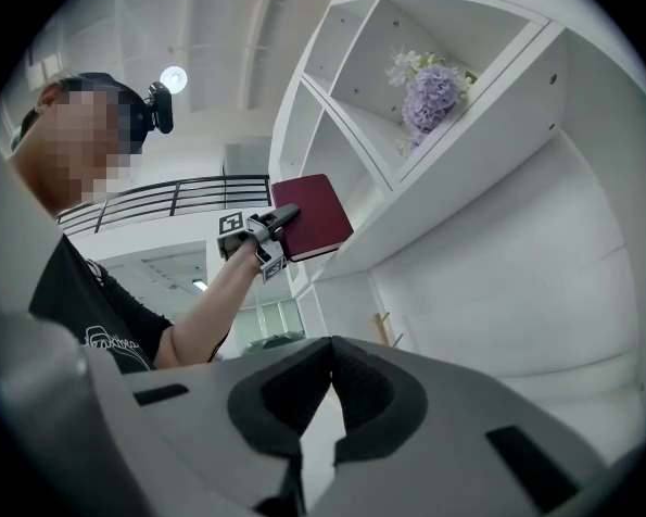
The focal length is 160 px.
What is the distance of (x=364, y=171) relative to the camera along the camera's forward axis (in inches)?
21.45

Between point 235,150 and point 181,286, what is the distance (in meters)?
3.206

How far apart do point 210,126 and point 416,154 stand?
4.710 m

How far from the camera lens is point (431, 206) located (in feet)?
0.817

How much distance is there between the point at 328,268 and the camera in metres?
0.435

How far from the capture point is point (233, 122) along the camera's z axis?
290.8 centimetres

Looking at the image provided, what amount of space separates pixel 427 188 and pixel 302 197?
0.961 ft

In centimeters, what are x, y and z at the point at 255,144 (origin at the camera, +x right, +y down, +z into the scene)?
(-154.6, -255.4, 316.0)

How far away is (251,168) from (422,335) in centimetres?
403.4

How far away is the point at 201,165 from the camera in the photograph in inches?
103.30

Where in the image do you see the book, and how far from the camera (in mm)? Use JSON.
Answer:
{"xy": [314, 215], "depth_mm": 382}

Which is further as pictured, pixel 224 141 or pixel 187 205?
pixel 224 141

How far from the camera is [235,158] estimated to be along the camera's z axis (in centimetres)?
305.4

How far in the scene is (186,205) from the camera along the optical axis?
2099mm

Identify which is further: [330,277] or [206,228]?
[206,228]

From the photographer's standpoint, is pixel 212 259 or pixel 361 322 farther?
pixel 212 259

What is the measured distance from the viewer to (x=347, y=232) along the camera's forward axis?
37.6 centimetres

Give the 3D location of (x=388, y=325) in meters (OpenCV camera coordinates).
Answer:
(0.240, 0.249, 0.556)
